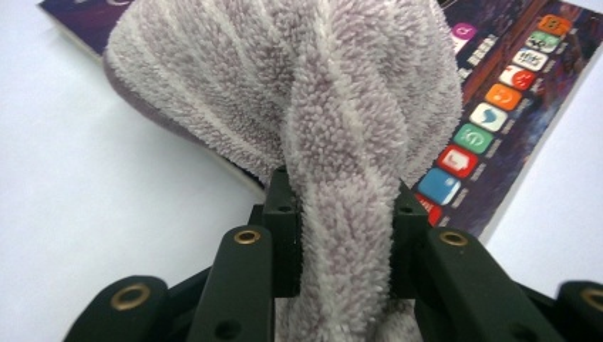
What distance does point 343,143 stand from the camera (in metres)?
0.072

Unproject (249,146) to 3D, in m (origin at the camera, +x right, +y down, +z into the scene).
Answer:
(-0.016, -0.008, 0.095)

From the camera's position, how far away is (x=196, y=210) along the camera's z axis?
13.4 cm

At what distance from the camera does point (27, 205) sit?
14.0 centimetres

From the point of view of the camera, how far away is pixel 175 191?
0.139m

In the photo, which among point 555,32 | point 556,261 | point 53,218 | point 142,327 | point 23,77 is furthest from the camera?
point 23,77

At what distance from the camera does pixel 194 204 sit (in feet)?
0.443

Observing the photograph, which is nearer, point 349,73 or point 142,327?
point 142,327

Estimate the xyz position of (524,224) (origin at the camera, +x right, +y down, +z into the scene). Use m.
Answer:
(0.087, 0.021, 0.120)

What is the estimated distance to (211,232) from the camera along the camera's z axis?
0.128 metres

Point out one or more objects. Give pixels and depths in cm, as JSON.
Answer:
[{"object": "magazine", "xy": [512, 91], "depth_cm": 14.2}, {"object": "cloth", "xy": [299, 91], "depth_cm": 7.5}]

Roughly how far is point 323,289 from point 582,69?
0.545 ft

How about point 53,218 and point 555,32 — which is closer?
point 53,218

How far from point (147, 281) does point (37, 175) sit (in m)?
0.133

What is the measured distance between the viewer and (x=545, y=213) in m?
0.122

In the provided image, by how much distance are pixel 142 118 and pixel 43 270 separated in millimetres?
79

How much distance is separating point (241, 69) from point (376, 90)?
0.036 metres

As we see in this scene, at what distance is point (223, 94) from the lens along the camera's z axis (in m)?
0.087
